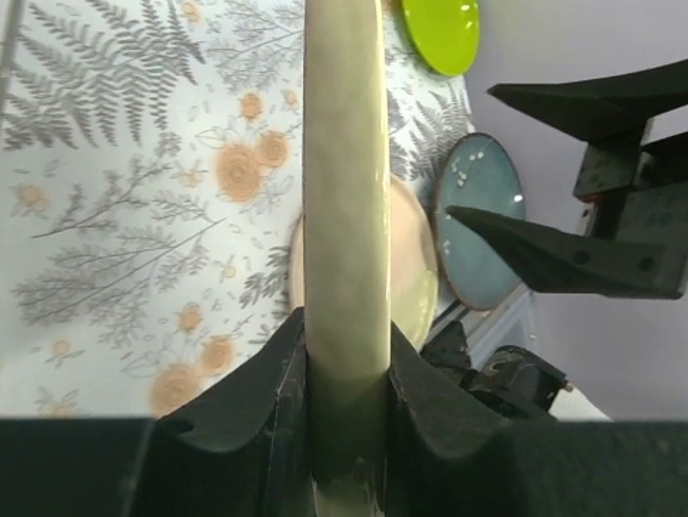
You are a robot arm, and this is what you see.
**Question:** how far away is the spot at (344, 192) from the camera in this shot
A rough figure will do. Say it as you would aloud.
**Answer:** Four inches.

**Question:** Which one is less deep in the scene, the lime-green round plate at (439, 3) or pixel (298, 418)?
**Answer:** Pixel (298, 418).

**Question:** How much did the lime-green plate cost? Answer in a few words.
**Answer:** Can't tell from the photo

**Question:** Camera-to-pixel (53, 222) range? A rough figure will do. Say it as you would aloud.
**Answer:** Thirteen inches.

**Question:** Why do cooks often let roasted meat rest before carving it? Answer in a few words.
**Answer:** To keep it juicy

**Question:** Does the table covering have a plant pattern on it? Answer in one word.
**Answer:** Yes

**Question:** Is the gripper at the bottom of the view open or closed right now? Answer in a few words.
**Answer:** Closed on a pale green object

